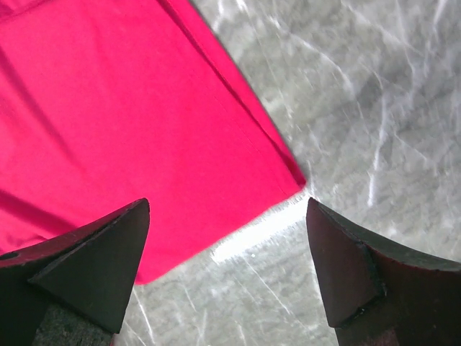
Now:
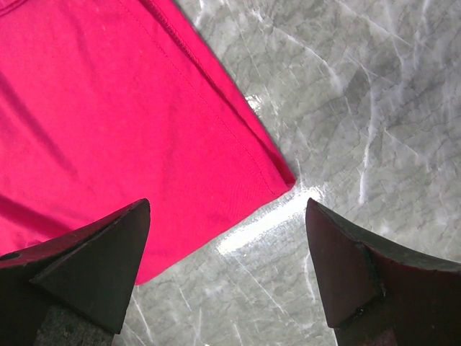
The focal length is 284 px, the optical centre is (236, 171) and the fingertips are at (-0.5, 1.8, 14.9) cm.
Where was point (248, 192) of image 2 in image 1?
[259, 192]
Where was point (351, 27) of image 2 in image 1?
[365, 35]
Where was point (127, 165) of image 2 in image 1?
[138, 164]
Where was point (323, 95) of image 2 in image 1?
[336, 100]
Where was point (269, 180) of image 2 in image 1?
[280, 181]
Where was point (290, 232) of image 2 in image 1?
[299, 233]
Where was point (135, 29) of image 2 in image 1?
[154, 31]
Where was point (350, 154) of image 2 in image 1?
[361, 157]
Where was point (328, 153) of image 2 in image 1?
[340, 156]
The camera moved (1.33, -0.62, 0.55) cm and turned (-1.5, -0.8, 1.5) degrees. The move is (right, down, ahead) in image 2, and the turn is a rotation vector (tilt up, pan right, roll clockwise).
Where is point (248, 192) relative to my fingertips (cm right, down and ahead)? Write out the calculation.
Match in image 1: (259, 192)
Lens distortion: small
Without the rotation = (259, 192) rotated by (1.5, 0.8, -1.5) degrees = (263, 184)
Shift in x = 263 − 248 = 15 px
Pixels from centre = 263 − 236 = 27 px
Depth = (focal length × move right − pixels from centre × move ahead) / shift = (284 × 1.33 − 27 × 0.55) / 15 = (377.72 − 14.85) / 15 = 362.87 / 15 = 24.2 cm
Right of the camera = (x − centre x) × depth / focal length = (248 − 236) × 24.2 / 284 = 1.0 cm
Down from the camera = (y − centre y) × depth / focal length = (192 − 171) × 24.2 / 284 = 1.8 cm
From the fingertips = (right, down, depth) − fingertips = (1.0, 1.8, 24.2) − (-0.5, 1.8, 14.9) = (1.5, 0.0, 9.3) cm
Is that point where the fingertips would close? no
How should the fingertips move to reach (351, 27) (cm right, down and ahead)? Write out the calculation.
Match in image 1: (365, 35)
Lens distortion: small
Without the rotation = (365, 35) rotated by (1.5, 0.8, -1.5) degrees = (368, 21)
Shift in x = 368 − 351 = 17 px
Pixels from centre = 368 − 236 = 132 px
Depth = (focal length × move right − pixels from centre × move ahead) / shift = (284 × 1.33 − 132 × 0.55) / 17 = (377.72 − 72.6) / 17 = 305.12 / 17 = 17.9 cm
Right of the camera = (x − centre x) × depth / focal length = (351 − 236) × 17.9 / 284 = 7.2 cm
Down from the camera = (y − centre y) × depth / focal length = (27 − 171) × 17.9 / 284 = -9.1 cm
From the fingertips = (right, down, depth) − fingertips = (7.2, -9.1, 17.9) − (-0.5, 1.8, 14.9) = (7.7, -10.9, 3.0) cm
Is that point where the fingertips would close? no
